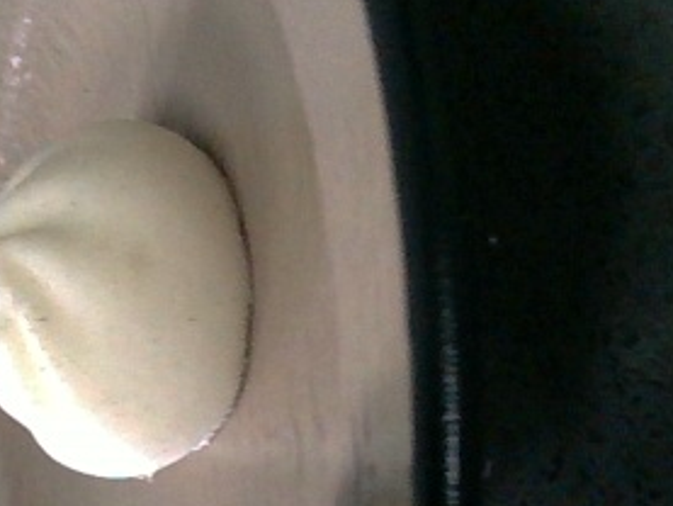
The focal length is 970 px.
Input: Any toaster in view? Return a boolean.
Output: false
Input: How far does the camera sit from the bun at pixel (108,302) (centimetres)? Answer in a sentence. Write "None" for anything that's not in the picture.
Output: The camera is 13.4 cm from the bun at pixel (108,302).
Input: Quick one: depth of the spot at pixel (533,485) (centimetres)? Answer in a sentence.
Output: It's about 13.6 cm away.
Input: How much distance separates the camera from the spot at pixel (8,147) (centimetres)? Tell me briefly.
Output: Somewhere near 23.0 cm.
